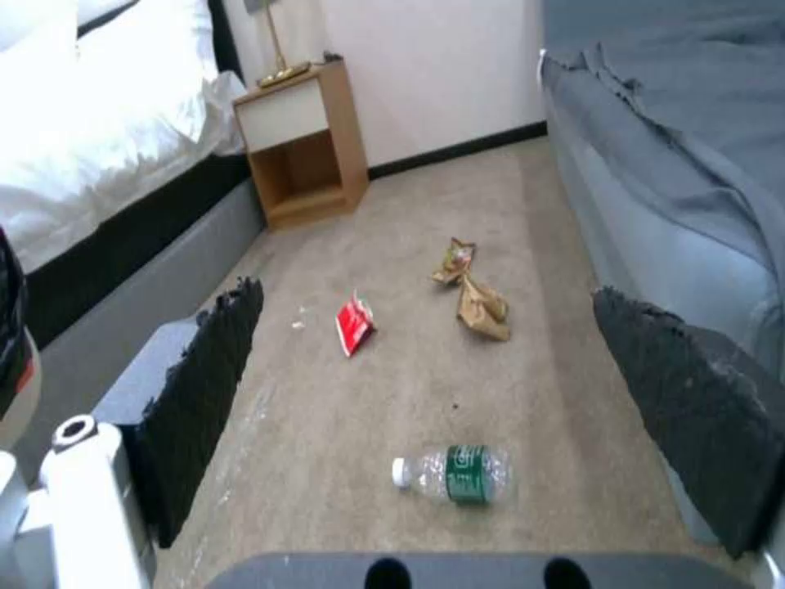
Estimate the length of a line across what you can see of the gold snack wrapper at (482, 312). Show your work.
Real span: about 8.8 cm
Opposite edges: (472, 329), (496, 292)
Apparent span = sqrt((496 - 472)^2 + (329 - 292)^2) = 44 px
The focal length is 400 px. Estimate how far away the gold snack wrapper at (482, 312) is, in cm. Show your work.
Depth = focal length * real span / apparent span = 400 * 8.8 / 44 = 80.0 cm
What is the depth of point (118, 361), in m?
1.100
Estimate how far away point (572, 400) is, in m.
0.690
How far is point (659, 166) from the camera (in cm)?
46.0
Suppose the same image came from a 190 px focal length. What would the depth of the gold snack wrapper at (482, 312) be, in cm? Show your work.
Depth = focal length * real span / apparent span = 190 * 8.8 / 44 = 38.0 cm
